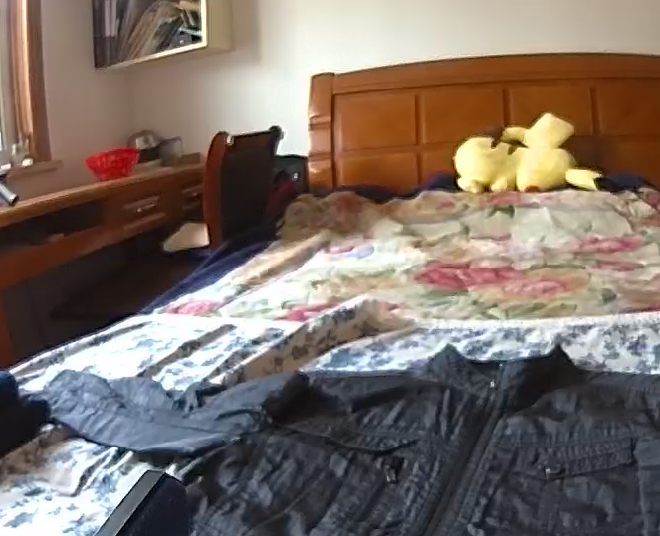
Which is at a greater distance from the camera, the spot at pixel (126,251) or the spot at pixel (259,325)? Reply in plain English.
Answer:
Given the spot at pixel (126,251) and the spot at pixel (259,325), the farther one from the lens is the spot at pixel (126,251).
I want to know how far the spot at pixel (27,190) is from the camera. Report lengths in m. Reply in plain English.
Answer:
Along the camera's viewing axis, the spot at pixel (27,190) is 1.96 m out.
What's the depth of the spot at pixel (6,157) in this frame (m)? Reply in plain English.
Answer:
In this image, the depth of the spot at pixel (6,157) is roughly 1.98 m.
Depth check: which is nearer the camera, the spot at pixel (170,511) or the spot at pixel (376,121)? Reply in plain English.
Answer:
Between the spot at pixel (170,511) and the spot at pixel (376,121), the one that comes first in depth is the spot at pixel (170,511).
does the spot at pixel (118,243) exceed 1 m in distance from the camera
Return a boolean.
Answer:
true
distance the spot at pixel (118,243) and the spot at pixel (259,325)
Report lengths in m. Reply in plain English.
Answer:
The vector from the spot at pixel (118,243) to the spot at pixel (259,325) has a length of 1.07 m.
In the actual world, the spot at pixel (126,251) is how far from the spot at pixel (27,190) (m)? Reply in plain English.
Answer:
The direct distance between the spot at pixel (126,251) and the spot at pixel (27,190) works out to 0.44 m.
